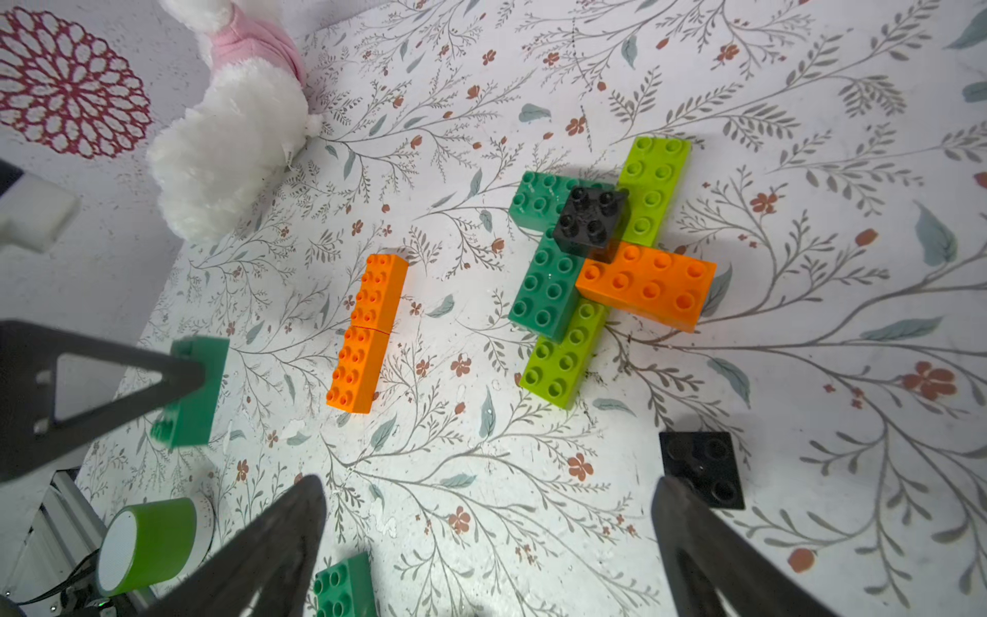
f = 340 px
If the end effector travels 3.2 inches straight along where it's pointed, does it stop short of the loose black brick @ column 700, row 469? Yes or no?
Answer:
No.
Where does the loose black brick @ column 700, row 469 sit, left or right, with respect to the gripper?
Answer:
Right.
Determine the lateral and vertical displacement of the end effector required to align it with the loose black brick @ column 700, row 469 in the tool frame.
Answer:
Right 4.0 inches; down 2.1 inches.
